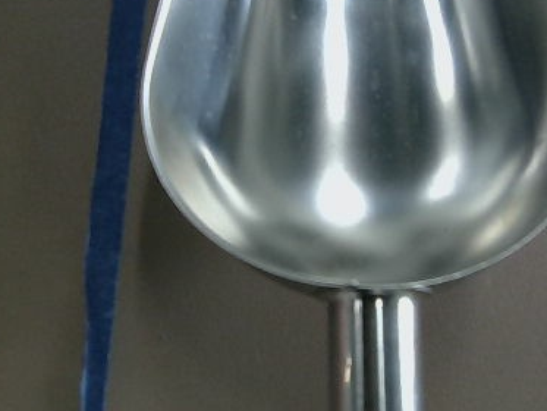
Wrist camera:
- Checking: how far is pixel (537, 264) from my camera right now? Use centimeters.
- Around 19.7 cm
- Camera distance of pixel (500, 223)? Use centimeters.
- Around 15.8 cm
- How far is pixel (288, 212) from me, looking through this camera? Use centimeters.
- Around 16.0 cm
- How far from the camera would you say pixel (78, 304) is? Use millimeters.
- Around 198 mm
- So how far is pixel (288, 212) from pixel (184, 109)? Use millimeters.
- Around 35 mm
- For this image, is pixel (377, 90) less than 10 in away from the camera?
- Yes
